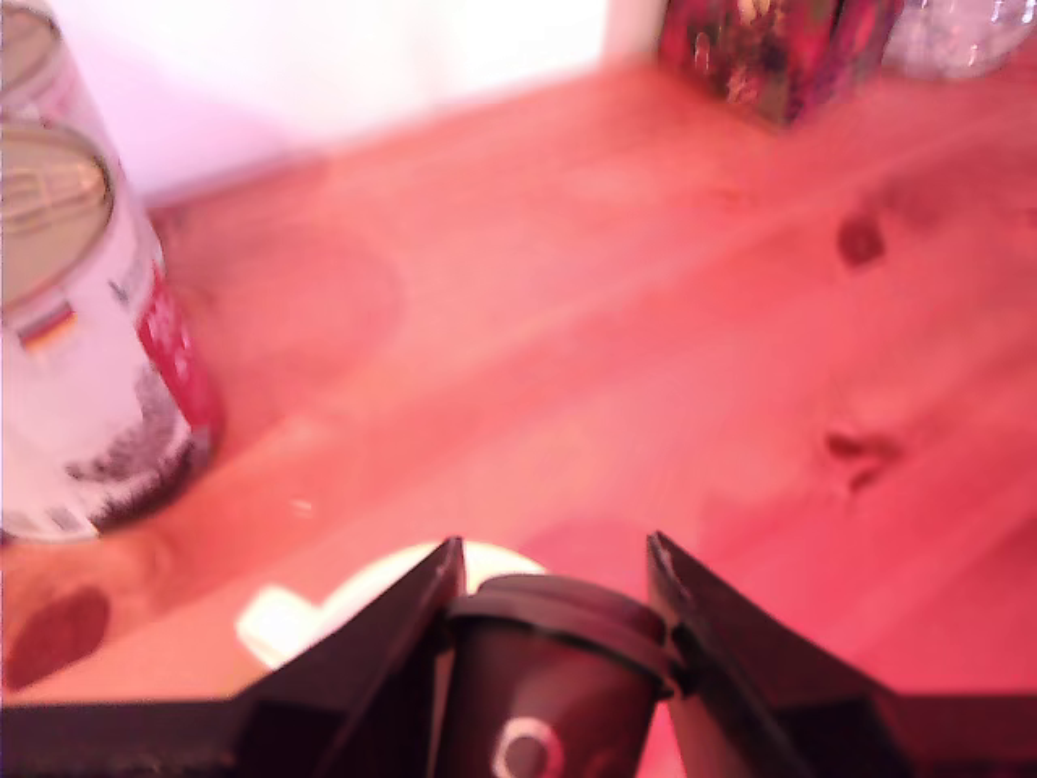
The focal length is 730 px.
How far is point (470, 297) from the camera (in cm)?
36.0
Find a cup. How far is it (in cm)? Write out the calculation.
Location: (559, 676)
Opposite edges: (452, 676), (668, 676)
Span in pixels = 668 − 452 = 216 px
True span ≈ 2.7 cm
Depth = focal length × true span / span in pixels = 730 × 2.7 / 216 = 9.1 cm
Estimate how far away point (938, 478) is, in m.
0.307
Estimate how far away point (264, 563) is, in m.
0.273
